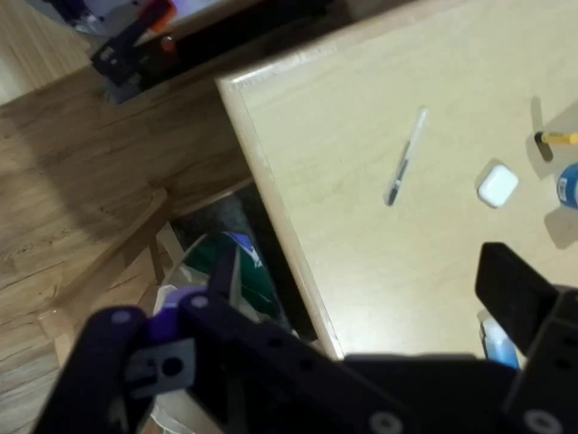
The camera's distance to the bag at (265,288) comes out to 840 millimeters.
The camera's distance to point (183,352) comes out to 113 millimeters.
The camera's distance to point (436,247) comes out to 653 millimeters.
